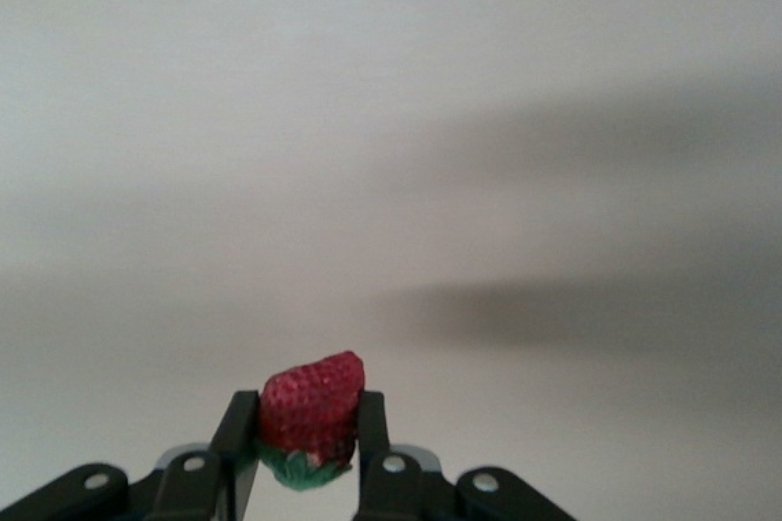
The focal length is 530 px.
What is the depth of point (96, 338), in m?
0.32
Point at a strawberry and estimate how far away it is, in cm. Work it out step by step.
Pixel: (309, 400)
Opposite edges: (307, 489), (312, 364)
Size in pixels = √((312 − 307)² + (489 − 364)²) = 125 px
Real size ≈ 3.3 cm
Distance from the camera = focal length × real size ÷ size in pixels = 530 × 3.3 ÷ 125 = 14.0 cm
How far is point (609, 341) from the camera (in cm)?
23.6
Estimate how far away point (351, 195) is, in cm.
24.8
